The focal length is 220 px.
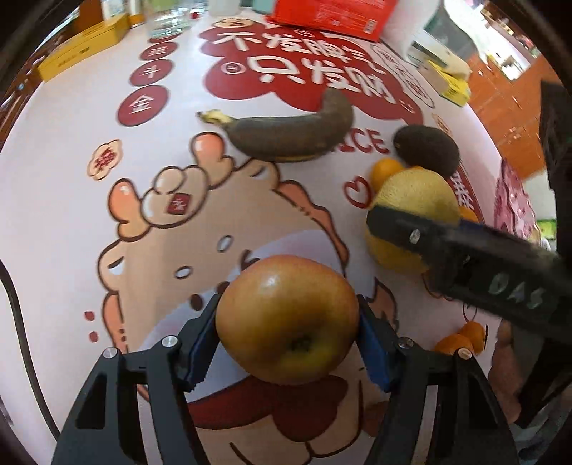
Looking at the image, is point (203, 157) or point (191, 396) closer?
point (191, 396)

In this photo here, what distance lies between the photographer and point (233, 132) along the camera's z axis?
0.14 metres

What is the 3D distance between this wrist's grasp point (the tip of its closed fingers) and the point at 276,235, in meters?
0.04

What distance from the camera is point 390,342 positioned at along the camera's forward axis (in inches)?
2.87

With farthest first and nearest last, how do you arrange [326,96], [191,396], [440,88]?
[440,88], [326,96], [191,396]

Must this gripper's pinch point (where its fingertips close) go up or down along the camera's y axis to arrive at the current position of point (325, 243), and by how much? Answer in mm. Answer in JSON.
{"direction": "up", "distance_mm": 34}

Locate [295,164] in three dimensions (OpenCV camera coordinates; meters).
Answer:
(0.008, -0.060, 0.162)

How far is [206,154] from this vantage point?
0.481 ft

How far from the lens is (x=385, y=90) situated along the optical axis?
0.801 feet

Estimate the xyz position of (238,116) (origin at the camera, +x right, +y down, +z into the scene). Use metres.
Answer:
(-0.039, -0.108, 0.163)

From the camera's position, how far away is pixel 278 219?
14.7 centimetres

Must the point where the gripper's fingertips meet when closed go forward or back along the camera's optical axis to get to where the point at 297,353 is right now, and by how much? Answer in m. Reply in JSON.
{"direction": "back", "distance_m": 0.052}

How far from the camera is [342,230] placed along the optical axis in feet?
0.52

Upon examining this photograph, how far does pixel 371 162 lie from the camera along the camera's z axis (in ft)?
0.61

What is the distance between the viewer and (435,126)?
0.26 metres

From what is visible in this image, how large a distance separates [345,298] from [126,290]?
0.13 metres

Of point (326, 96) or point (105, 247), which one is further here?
point (326, 96)

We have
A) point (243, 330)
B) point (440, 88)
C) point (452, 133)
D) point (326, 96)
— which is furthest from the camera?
point (440, 88)

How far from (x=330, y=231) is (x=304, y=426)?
0.14 m

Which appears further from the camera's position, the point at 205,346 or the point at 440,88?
the point at 440,88

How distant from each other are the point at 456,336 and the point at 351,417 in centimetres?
11.2

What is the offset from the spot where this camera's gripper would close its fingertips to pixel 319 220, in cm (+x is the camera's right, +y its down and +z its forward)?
(2.5, -5.0, 2.4)

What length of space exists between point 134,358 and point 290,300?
67mm

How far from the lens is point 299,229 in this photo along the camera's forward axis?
0.15 meters

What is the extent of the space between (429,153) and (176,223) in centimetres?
22.7

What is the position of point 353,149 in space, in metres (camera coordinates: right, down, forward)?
(0.064, -0.086, 0.184)

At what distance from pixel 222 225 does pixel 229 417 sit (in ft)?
0.41
